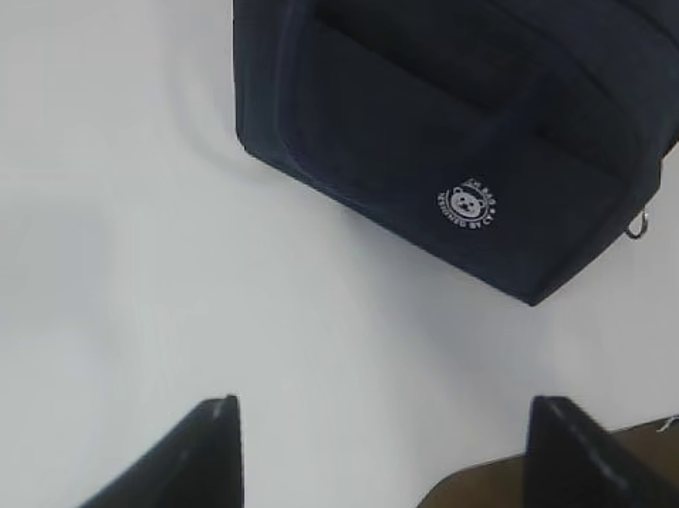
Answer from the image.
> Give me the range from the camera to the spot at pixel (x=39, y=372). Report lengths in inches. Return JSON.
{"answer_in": 16.1}
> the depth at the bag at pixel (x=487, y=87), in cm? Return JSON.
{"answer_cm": 32.6}
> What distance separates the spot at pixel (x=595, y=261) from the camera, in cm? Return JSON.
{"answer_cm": 43.6}
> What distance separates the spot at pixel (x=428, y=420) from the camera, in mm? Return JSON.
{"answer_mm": 398}
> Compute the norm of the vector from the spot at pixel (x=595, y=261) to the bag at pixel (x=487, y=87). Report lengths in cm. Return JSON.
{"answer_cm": 16.6}
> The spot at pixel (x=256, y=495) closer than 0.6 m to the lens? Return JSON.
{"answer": true}
